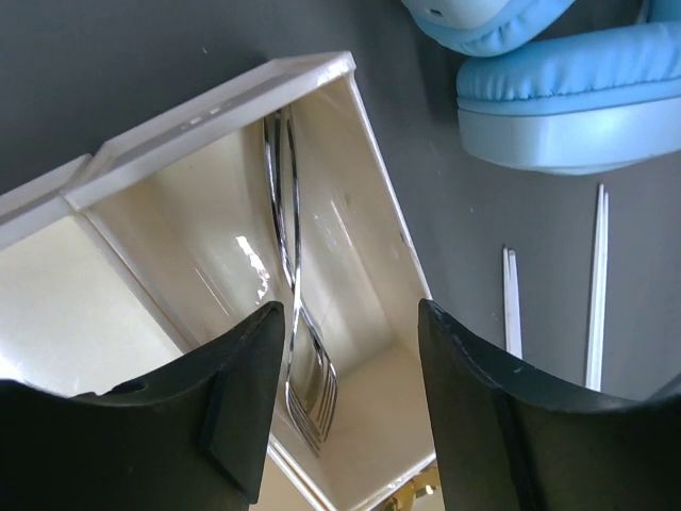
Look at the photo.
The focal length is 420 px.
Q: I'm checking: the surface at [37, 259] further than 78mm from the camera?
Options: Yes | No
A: Yes
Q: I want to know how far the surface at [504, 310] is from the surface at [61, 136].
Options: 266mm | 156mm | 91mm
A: 266mm
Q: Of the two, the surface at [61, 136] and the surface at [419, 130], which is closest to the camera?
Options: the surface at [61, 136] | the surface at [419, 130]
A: the surface at [61, 136]
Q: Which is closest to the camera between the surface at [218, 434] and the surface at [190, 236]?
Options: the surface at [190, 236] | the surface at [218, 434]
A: the surface at [218, 434]
